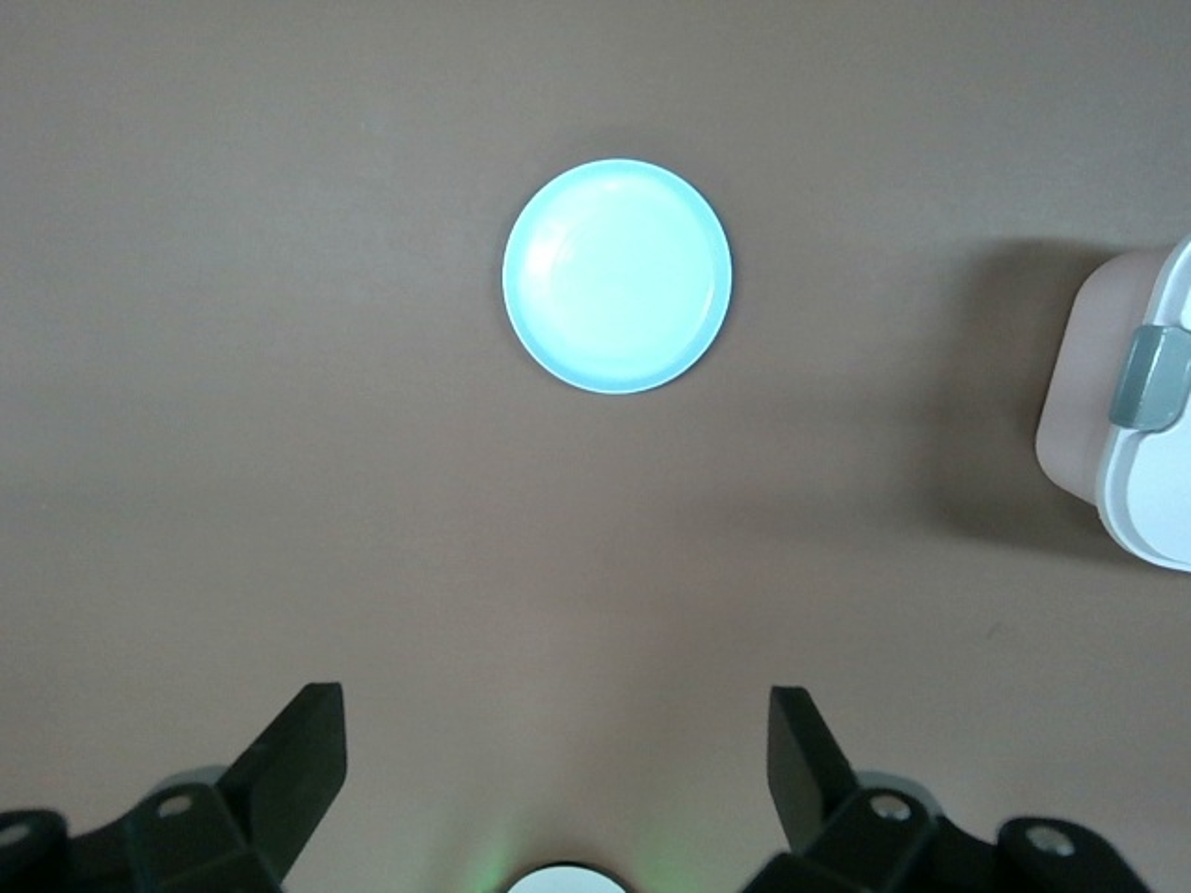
How wide does the blue plate near x=618, y=261 measure?
=> Just about 18.5 centimetres.
